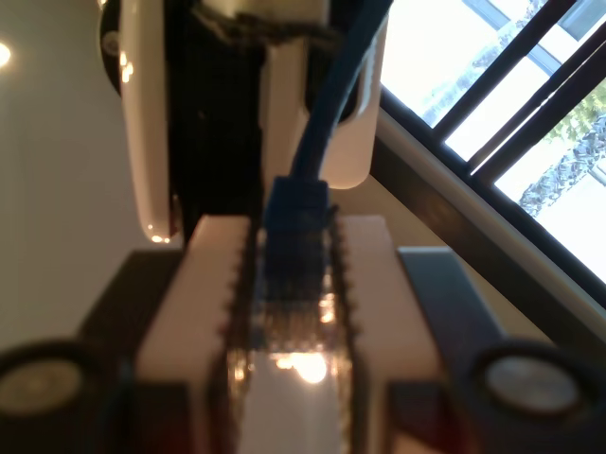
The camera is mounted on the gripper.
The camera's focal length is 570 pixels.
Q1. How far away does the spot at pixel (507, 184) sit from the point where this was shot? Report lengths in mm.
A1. Estimated at 2738 millimeters.

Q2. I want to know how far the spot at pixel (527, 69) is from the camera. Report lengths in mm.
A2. It's roughly 2510 millimeters from the lens.

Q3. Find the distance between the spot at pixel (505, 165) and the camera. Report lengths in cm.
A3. I'd say 262 centimeters.

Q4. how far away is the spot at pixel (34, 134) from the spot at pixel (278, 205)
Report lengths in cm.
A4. ~196 centimeters

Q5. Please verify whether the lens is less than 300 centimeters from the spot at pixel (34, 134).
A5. Yes.

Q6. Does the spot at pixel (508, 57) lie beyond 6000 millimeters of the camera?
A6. No.

